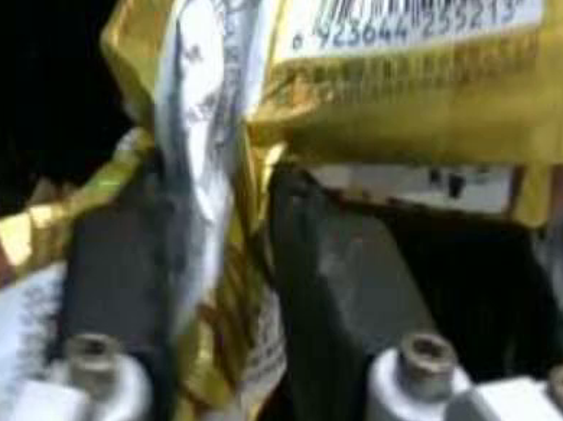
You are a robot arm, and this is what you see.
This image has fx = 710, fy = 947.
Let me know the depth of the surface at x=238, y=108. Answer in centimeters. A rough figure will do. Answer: 12 centimetres.
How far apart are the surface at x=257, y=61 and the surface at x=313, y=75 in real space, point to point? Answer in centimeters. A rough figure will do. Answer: 1 centimetre.
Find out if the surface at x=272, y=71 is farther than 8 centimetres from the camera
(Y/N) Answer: Y.
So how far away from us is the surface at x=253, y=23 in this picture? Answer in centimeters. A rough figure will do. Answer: 12 centimetres.
